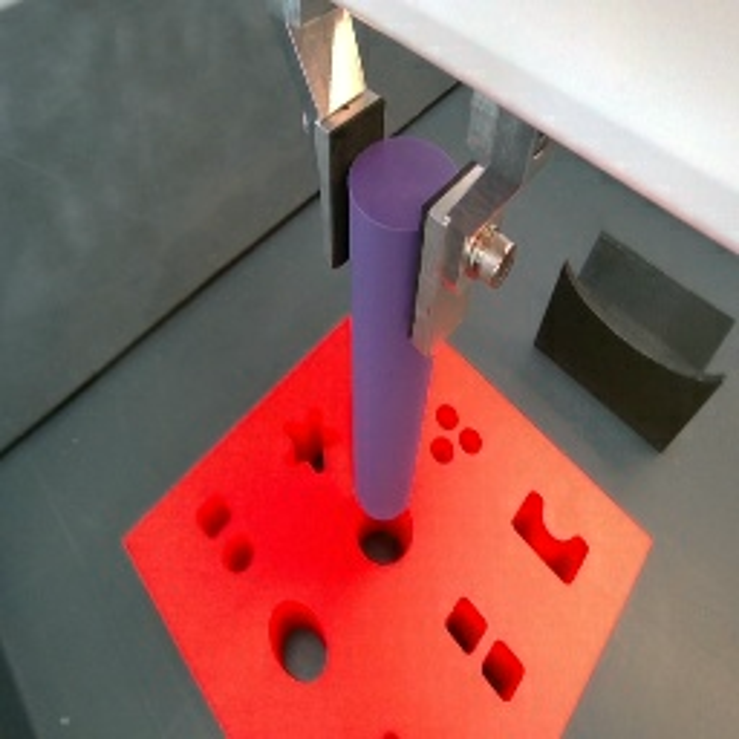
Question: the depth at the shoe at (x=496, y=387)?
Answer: I can't spot any shoe.

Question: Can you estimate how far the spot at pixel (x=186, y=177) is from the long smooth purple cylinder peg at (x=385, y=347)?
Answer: Around 32.2 centimeters.

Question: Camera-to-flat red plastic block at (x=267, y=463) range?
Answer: That's 29.2 centimeters.

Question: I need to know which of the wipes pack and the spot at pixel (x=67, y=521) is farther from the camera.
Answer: The camera can't see the wipes pack from here.

